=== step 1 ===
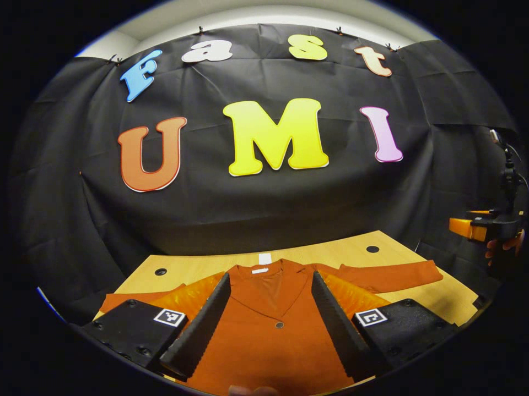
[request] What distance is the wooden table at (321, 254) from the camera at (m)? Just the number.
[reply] 0.605
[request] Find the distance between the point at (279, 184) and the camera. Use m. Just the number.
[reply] 0.603
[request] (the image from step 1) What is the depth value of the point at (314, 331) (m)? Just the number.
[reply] 0.250
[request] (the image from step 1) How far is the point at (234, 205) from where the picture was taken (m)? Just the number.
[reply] 0.614
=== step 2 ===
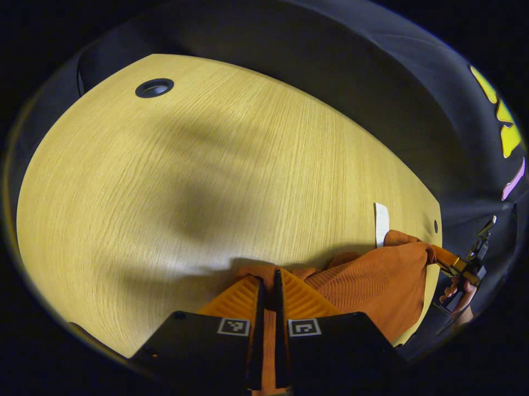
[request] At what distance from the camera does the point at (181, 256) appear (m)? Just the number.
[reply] 0.130
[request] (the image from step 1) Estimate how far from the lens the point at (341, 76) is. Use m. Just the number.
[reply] 0.526
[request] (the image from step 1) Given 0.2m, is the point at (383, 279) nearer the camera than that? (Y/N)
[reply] N
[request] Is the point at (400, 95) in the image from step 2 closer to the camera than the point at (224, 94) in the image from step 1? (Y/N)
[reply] Y
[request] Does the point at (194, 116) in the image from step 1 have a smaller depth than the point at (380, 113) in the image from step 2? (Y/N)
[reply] N
